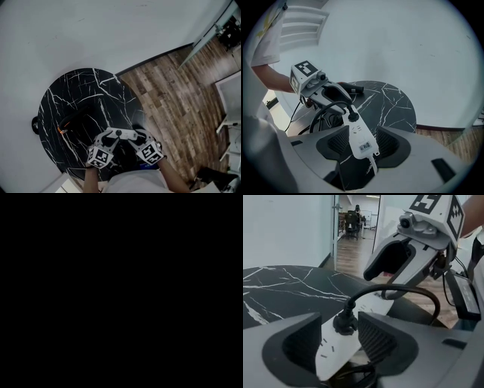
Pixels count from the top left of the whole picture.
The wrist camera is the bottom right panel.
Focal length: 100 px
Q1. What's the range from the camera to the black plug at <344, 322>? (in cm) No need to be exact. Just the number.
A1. 12

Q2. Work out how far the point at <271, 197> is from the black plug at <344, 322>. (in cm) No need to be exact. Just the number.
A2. 76

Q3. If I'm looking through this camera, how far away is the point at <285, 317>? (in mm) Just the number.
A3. 146

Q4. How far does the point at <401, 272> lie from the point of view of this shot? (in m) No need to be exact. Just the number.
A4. 0.14

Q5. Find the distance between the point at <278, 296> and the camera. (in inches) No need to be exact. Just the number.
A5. 7

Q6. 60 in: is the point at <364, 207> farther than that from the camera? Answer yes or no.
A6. Yes

